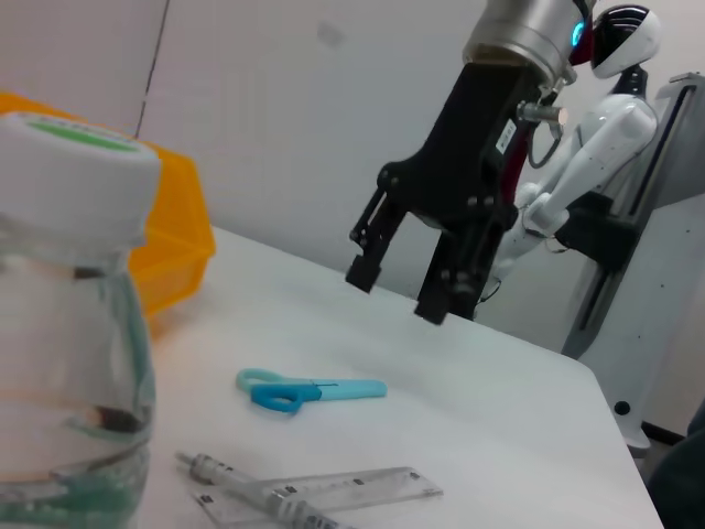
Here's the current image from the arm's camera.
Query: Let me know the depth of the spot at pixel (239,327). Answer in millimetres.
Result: Roughly 541 mm.
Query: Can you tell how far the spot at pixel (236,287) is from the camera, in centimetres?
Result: Approximately 63.3 cm.
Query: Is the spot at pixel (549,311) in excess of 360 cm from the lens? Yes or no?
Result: no
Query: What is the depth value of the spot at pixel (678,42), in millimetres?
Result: About 2167 mm from the camera.
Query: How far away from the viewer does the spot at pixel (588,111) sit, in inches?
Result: Approximately 72.7 in.
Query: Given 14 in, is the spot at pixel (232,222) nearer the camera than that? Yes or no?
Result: no
